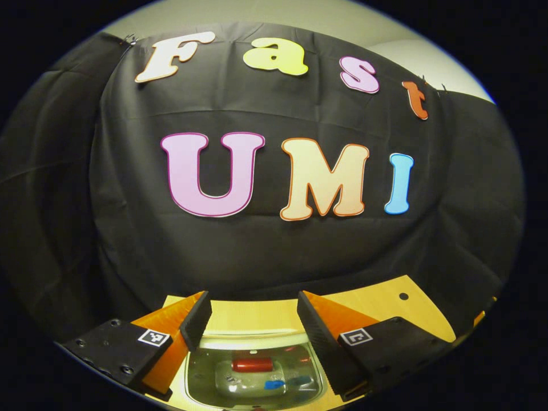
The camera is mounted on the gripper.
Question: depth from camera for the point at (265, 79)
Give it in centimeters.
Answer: About 44.4 centimeters from the camera.

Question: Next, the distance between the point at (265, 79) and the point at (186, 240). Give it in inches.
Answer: Looks like 26.2 inches.

